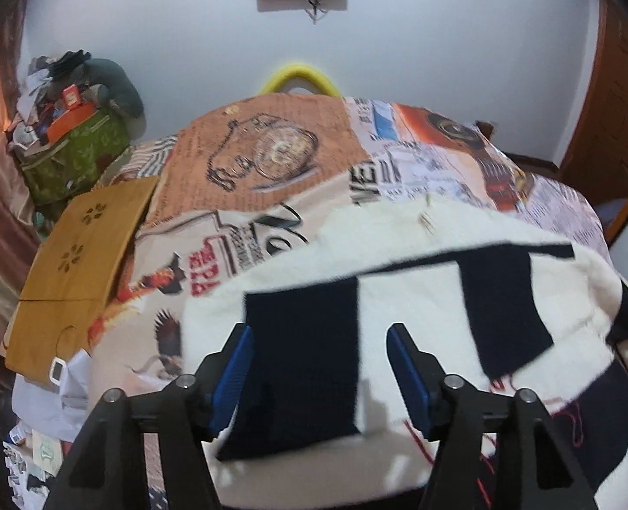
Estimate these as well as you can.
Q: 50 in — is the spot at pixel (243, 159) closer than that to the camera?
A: Yes.
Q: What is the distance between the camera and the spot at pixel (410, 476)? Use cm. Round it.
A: About 12 cm.
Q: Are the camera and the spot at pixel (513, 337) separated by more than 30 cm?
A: No.
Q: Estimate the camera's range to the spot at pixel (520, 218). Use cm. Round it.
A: 29 cm or so.
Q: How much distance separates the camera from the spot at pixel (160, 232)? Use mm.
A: Estimated at 377 mm.
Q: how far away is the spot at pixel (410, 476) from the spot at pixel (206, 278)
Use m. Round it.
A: Close to 0.29 m.
